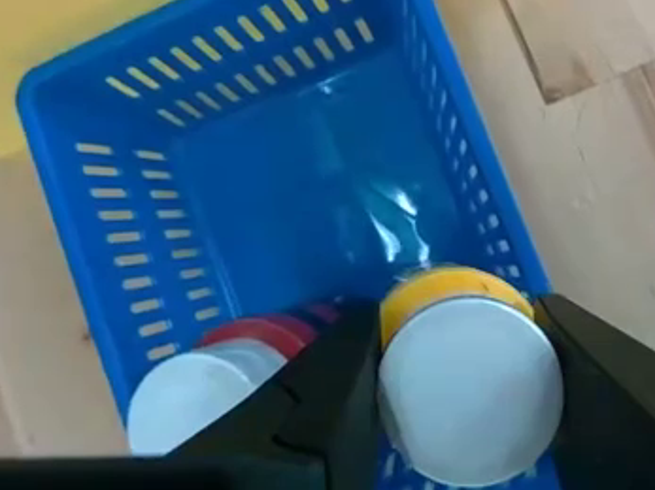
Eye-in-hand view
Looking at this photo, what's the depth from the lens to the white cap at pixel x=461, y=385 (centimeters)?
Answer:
Approximately 8.7 centimeters.
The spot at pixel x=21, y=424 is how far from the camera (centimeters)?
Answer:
About 24.5 centimeters.
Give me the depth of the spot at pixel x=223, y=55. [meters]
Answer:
Its depth is about 0.187 meters.
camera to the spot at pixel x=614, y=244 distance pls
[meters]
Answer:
The depth is 0.187 meters.
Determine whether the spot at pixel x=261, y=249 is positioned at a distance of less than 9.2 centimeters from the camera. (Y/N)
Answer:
N
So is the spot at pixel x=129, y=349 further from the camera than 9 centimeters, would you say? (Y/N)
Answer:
Y
